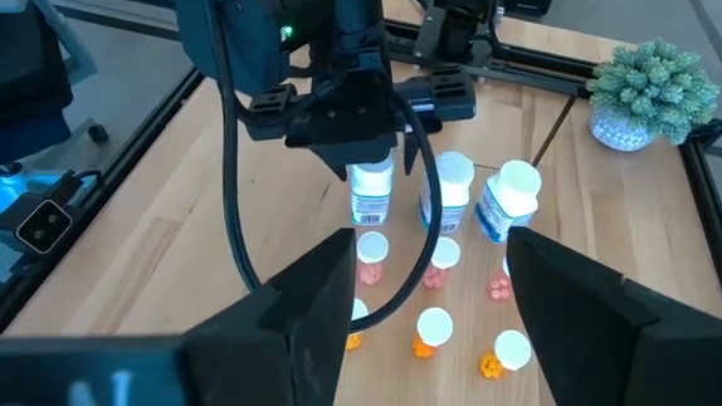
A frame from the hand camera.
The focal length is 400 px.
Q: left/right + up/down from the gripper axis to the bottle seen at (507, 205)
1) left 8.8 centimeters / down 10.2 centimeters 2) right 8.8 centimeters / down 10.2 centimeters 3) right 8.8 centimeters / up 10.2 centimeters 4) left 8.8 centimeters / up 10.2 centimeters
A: 2)
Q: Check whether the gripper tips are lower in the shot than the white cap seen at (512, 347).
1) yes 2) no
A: 2)
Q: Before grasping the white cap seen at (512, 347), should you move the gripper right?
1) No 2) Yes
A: 2)
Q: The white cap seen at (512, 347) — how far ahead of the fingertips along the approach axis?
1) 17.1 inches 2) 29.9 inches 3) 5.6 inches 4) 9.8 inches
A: 3)
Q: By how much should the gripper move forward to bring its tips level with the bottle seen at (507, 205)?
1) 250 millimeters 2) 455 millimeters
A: 1)
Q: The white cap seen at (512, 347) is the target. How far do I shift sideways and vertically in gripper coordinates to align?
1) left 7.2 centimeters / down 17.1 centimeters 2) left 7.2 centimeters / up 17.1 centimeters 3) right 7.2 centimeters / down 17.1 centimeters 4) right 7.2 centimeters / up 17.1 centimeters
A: 3)
